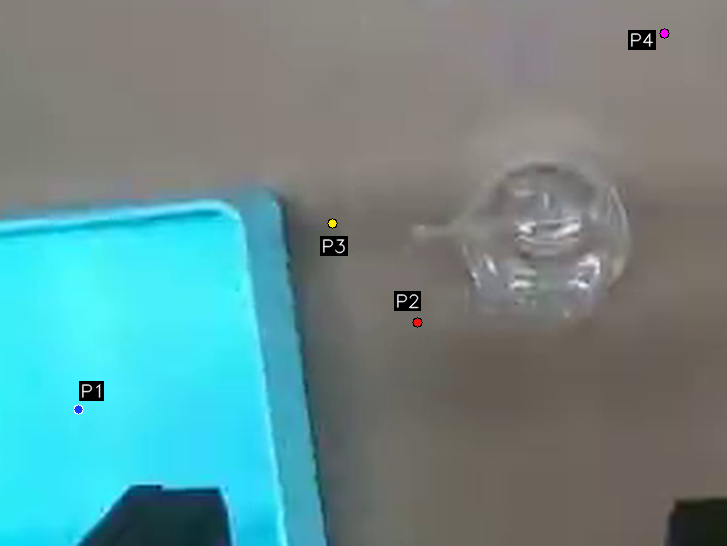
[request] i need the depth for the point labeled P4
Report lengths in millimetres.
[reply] 533
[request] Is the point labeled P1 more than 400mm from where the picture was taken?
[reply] yes
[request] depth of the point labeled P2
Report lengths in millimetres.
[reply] 595
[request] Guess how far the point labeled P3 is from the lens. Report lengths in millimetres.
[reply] 589
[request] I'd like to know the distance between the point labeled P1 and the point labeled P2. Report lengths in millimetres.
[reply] 208
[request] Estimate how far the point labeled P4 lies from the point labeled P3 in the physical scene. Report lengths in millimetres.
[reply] 213
